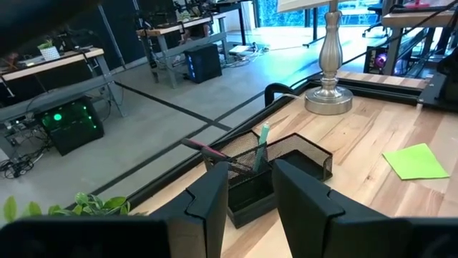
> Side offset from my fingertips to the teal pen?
right: 0.046 meters
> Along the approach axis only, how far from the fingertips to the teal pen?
0.262 meters
